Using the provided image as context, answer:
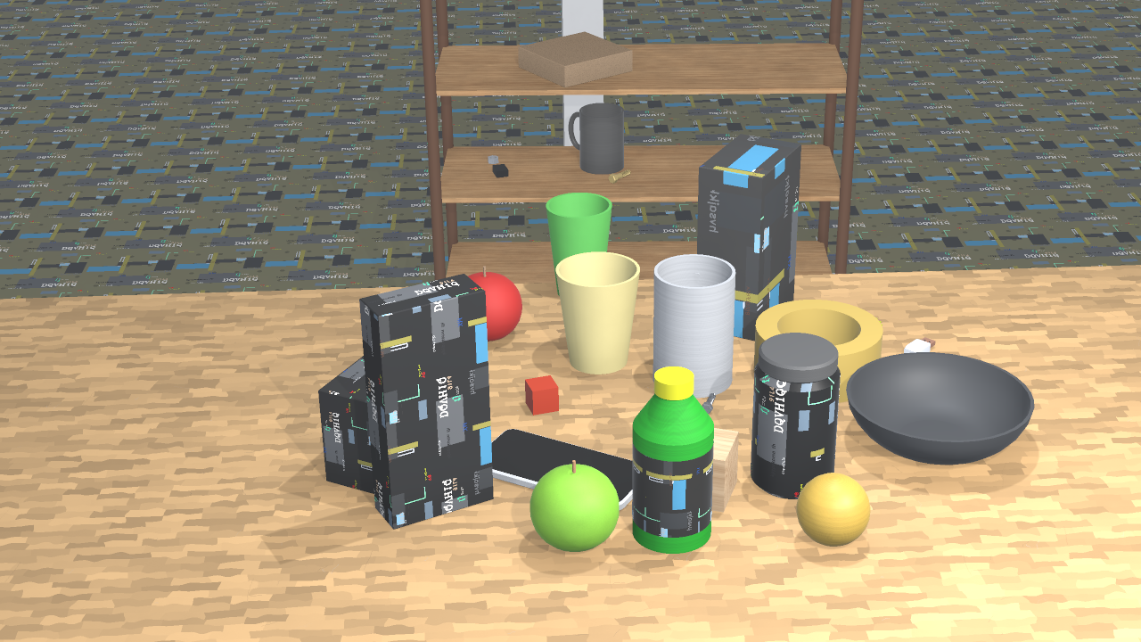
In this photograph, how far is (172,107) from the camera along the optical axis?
4.837m

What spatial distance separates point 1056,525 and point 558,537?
0.397 meters

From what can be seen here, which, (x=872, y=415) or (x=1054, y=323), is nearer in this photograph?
(x=872, y=415)

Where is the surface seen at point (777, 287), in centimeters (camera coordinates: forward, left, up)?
(166.1, -20.2, 3.3)

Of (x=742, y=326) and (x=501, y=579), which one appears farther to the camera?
(x=742, y=326)

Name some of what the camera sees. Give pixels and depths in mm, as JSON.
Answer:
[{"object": "cup", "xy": [598, 308], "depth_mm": 1542}, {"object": "bottle", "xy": [672, 466], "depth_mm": 1284}]

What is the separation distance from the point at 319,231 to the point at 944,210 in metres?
1.494

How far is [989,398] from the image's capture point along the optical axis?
4.880 ft

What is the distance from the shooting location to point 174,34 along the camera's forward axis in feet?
17.935

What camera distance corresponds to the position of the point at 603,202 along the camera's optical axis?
5.622 ft

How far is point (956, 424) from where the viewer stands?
1.482 meters

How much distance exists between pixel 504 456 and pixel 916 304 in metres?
0.499

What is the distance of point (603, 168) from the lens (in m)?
3.200

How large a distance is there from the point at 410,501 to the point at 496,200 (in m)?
1.797

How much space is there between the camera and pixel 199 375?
1.590m

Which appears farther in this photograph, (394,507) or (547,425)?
(547,425)

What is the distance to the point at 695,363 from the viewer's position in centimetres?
152.3

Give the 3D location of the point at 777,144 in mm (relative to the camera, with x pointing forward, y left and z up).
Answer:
(1638, -199, 170)
